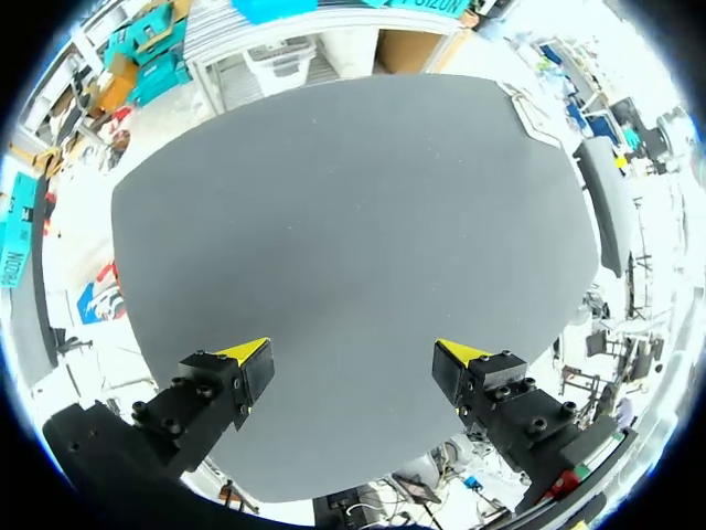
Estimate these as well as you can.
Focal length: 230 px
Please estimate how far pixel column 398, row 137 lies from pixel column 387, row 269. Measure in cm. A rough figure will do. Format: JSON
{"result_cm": 22}
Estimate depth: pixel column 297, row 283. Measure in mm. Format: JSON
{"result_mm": 301}
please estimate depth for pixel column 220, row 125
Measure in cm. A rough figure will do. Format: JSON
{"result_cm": 30}
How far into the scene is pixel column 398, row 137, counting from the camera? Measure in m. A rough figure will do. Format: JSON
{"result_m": 0.34}
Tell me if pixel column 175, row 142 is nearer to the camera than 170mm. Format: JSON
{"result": false}
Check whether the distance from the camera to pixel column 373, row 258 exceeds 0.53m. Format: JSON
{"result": false}
